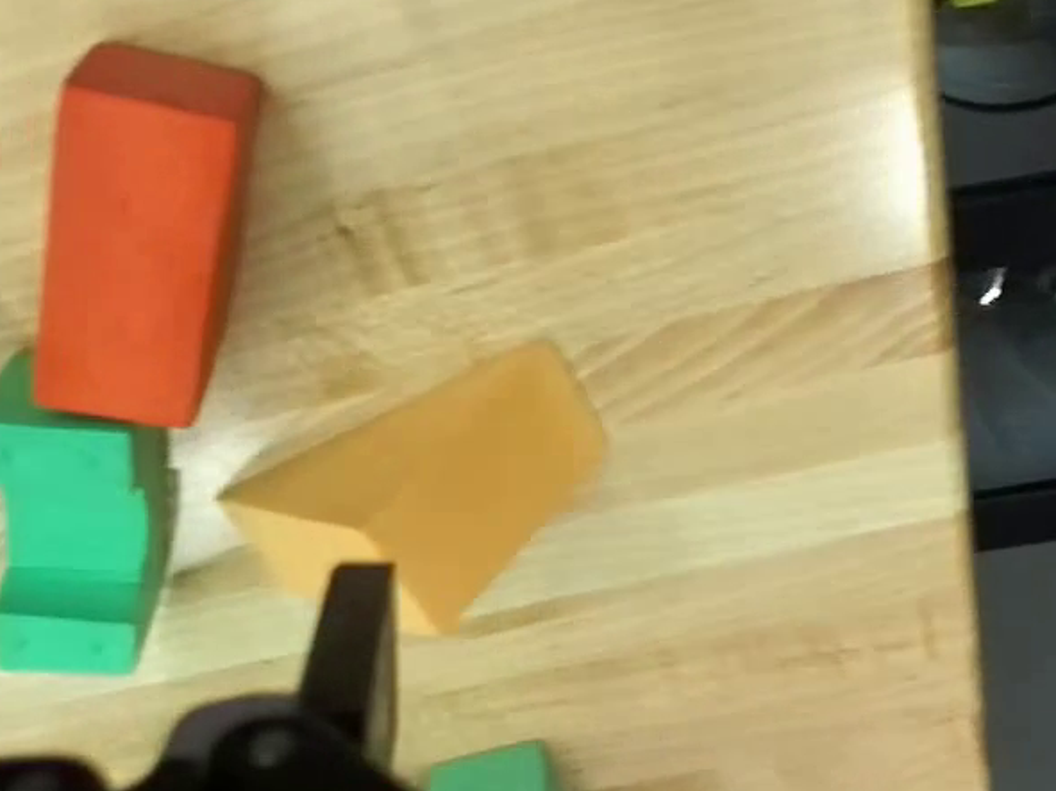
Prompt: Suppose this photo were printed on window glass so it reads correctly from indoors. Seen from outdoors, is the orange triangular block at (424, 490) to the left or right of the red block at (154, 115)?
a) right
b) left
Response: b) left

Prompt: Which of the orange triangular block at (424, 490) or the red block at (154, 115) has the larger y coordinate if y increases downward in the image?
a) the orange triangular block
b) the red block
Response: a) the orange triangular block

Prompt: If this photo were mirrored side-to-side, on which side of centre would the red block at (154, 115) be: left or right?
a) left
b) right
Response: b) right

